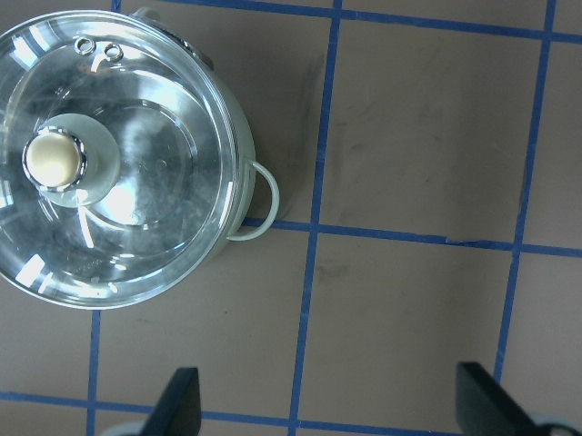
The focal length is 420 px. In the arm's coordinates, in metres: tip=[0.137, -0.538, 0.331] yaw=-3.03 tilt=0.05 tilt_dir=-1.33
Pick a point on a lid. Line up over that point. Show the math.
Lid: pixel (122, 227)
Spot straight below the gripper: (306, 254)
Offset right in the picture ≈ -0.171 m
Offset up in the picture ≈ 0.040 m
Picture right, in the arm's axes = (cos(yaw), sin(yaw)) = (cos(-3.03), sin(-3.03)) = (-0.994, -0.111)
Picture up, in the arm's axes = (-sin(yaw), cos(yaw)) = (0.111, -0.994)
Move = offset right × picture right + offset up × picture up = -0.171 × (-0.994, -0.111) + 0.040 × (0.111, -0.994) = (0.174, -0.021) m
Goal = tip + move = (0.137, -0.538) + (0.174, -0.021) = (0.311, -0.559) m
Length of the move = √(0.174² + (-0.021)²) = 0.175 m
Lined up before moving (within 0.02 m)? 0.175 ≥ 0.02, so no
